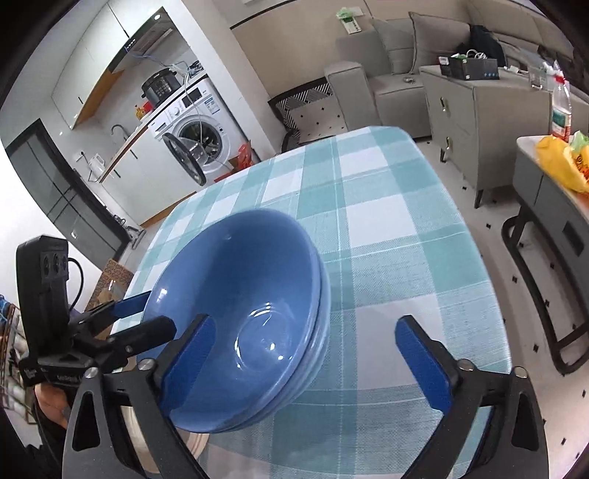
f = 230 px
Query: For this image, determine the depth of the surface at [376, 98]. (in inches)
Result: 35.3 in
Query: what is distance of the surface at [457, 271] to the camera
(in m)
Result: 0.177 m
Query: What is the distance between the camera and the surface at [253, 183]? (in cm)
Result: 46.5 cm
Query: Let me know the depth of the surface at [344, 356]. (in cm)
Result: 17.9 cm
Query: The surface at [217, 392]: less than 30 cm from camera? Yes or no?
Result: yes
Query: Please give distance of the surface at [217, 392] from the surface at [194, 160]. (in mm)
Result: 1308 mm
